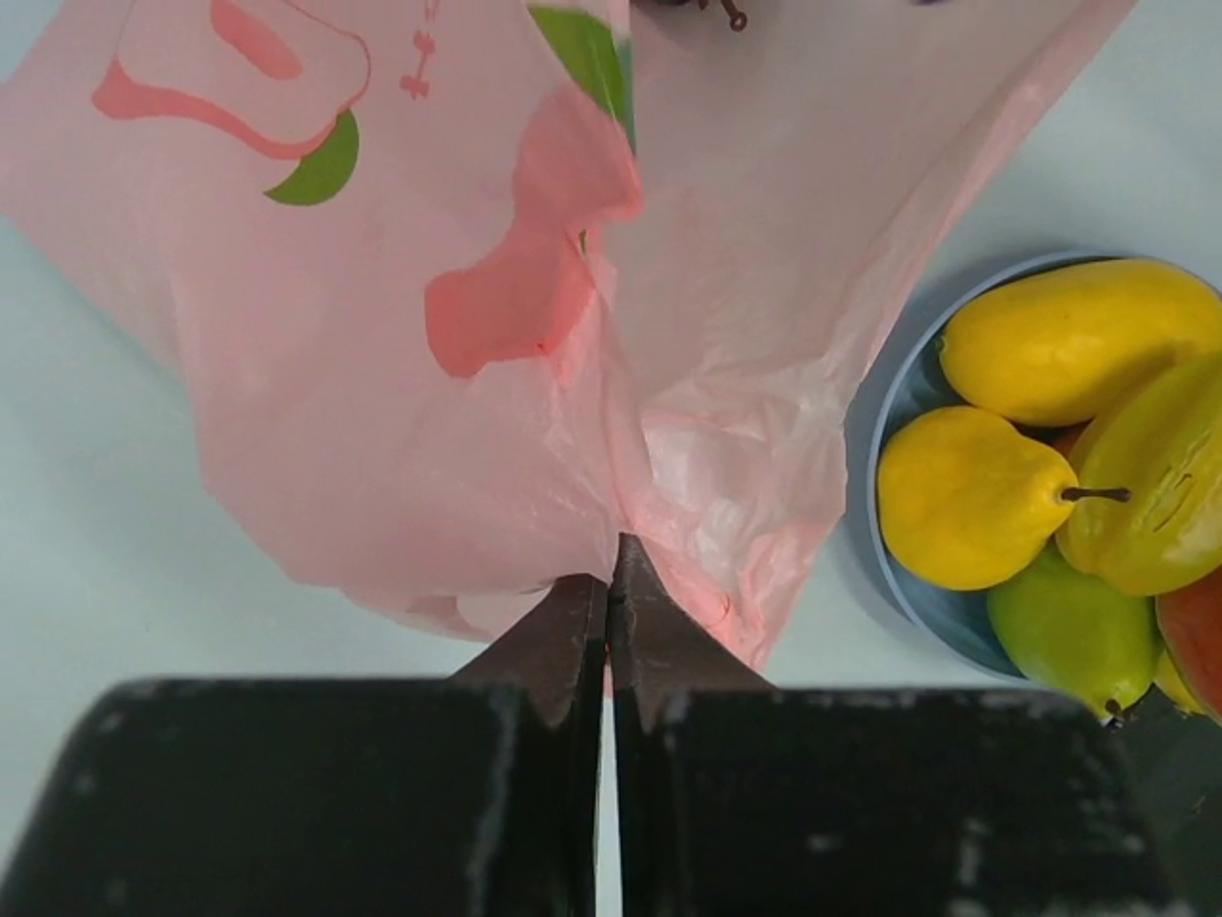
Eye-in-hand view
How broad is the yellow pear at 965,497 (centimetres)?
7.1 cm.
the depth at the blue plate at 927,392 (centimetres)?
34.0 cm.
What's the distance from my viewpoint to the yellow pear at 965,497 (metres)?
0.288 m.
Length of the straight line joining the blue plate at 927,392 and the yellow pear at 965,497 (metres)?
0.069 m.
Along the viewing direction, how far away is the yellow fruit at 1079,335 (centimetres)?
29.2 cm.
